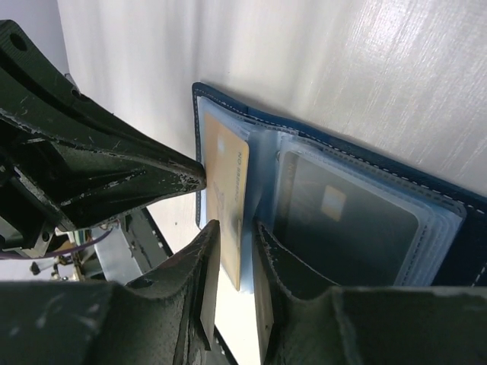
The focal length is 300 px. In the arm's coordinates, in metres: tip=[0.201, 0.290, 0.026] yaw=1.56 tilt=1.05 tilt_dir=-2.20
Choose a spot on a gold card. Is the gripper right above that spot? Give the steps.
Gold card: pixel (225, 150)
Where the gripper would land: (236, 225)
Error right in the picture ≈ -0.010 m
Error up in the picture ≈ 0.036 m
Picture right, in the arm's axes = (cos(yaw), sin(yaw)) = (cos(1.56), sin(1.56)) = (0.011, 1.000)
Picture up, in the arm's axes = (-sin(yaw), cos(yaw)) = (-1.000, 0.011)
Move = error right * picture right + error up * picture up = -0.010 * (0.011, 1.000) + 0.036 * (-1.000, 0.011) = (-0.036, -0.010) m
New position = tip + move = (0.201, 0.290) + (-0.036, -0.010) = (0.165, 0.280) m
Length of the move = sqrt((-0.036)^2 + (-0.010)^2) = 0.037 m
Lined up (within 0.02 m)? 0.037 >= 0.02, so no
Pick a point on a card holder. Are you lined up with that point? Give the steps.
Card holder: pixel (447, 254)
Where the gripper would land: (236, 225)
Error right in the picture ≈ 0.087 m
Error up in the picture ≈ 0.024 m (as if seen from straight overhead; perspective puts the point's pixel below the landing spot)
Picture right, in the arm's axes = (cos(yaw), sin(yaw)) = (cos(1.56), sin(1.56)) = (0.011, 1.000)
Picture up, in the arm's axes = (-sin(yaw), cos(yaw)) = (-1.000, 0.011)
Move = error right * picture right + error up * picture up = 0.087 * (0.011, 1.000) + 0.024 * (-1.000, 0.011) = (-0.023, 0.087) m
New position = tip + move = (0.201, 0.290) + (-0.023, 0.087) = (0.178, 0.377) m
Length of the move = sqrt((-0.023)^2 + 0.087^2) = 0.090 m
Lined up (within 0.02 m)? 0.090 >= 0.02, so no
